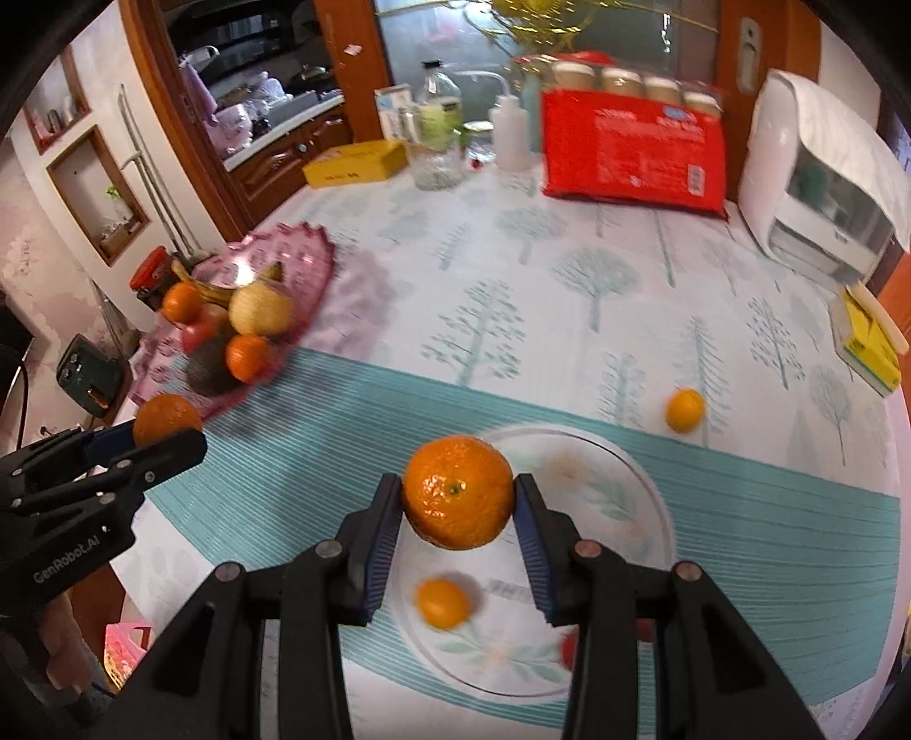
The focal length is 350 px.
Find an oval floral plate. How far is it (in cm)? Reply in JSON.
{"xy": [501, 656], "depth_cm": 17.6}
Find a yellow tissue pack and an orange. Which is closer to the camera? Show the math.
Yellow tissue pack: at (368, 160), depth ≈ 48.0 cm
Orange: at (456, 492), depth ≈ 10.1 cm
Depths: 10.1 < 48.0
Answer: orange
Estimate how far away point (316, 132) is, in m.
1.228
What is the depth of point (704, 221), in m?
0.375
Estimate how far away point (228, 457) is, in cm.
27.5
